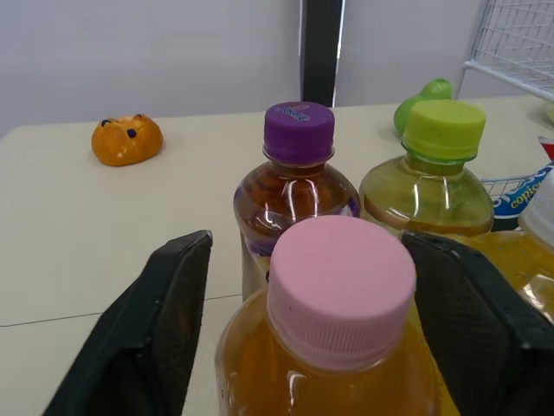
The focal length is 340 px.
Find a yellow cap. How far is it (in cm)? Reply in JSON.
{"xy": [443, 130], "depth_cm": 12.5}
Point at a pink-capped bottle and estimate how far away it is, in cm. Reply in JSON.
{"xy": [324, 342], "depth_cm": 6.4}
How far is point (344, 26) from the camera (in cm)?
61.2
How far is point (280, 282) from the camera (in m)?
0.07
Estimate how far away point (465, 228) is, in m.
0.14
